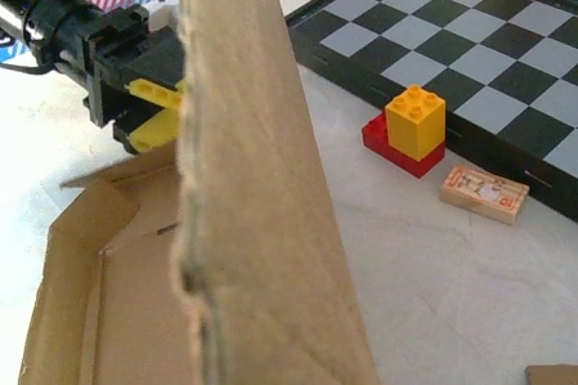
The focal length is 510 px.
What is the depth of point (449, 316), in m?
0.335
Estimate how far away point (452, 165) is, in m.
0.409
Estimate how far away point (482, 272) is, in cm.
35.0
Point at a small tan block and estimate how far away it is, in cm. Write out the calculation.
Location: (483, 193)
Endpoints: (444, 179), (521, 206)
Apparent size = √((521 - 444)² + (206 - 179)²) = 82 px
True size ≈ 6.1 cm
Depth = focal length × true size / apparent size = 510 × 6.1 / 82 = 37.9 cm
